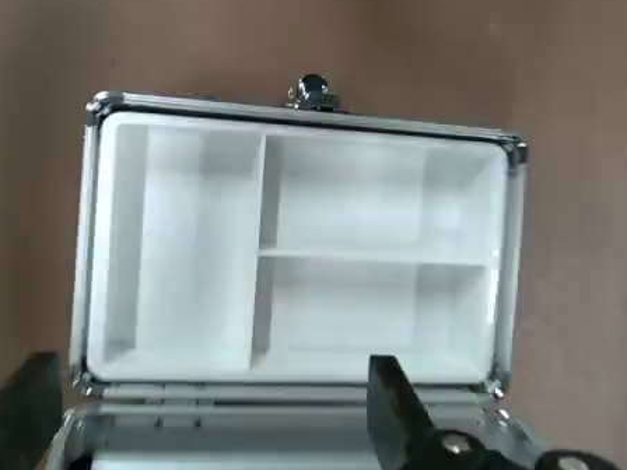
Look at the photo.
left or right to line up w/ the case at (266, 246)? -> Right.
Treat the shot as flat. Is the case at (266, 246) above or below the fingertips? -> Above.
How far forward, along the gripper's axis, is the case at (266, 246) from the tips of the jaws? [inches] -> 6.8 inches.
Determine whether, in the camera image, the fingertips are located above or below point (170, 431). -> Above.
